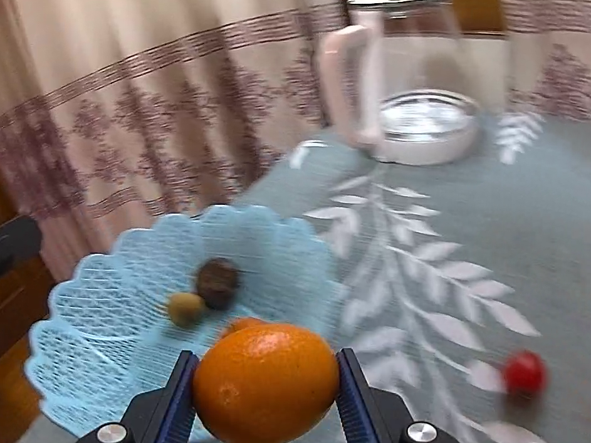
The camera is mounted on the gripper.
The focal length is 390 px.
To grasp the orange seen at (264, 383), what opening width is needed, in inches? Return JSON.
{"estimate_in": 1.7}
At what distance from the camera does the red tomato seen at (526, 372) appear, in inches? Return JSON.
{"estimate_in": 6.7}
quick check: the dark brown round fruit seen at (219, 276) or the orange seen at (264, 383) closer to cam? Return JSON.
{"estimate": "orange"}
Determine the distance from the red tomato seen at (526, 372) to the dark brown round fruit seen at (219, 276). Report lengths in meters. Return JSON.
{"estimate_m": 0.220}
